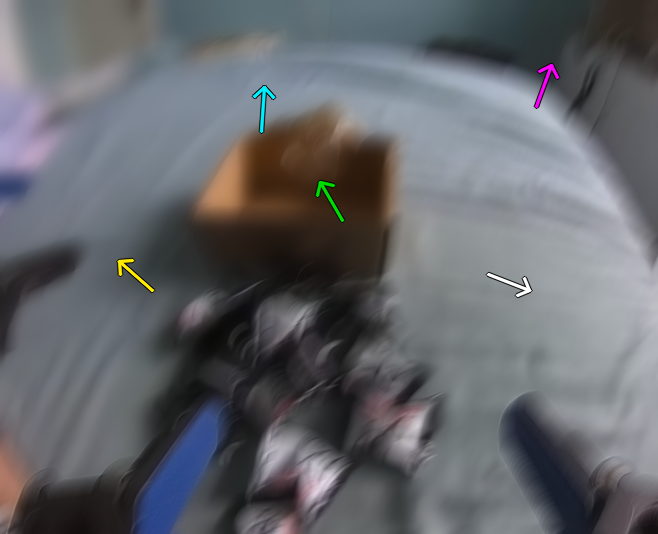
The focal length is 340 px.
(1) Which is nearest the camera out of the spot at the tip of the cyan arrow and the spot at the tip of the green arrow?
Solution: The spot at the tip of the green arrow
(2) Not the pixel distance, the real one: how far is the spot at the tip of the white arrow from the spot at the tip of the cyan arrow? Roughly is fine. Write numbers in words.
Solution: Six hundred ninety millimetres
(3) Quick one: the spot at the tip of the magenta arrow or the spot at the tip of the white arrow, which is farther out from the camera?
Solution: The spot at the tip of the magenta arrow
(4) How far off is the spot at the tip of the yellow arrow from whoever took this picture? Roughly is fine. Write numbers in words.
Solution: Three hundred sixty-one millimetres
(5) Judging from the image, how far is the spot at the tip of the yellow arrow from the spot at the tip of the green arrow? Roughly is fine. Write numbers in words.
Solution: Two hundred sixty-five millimetres
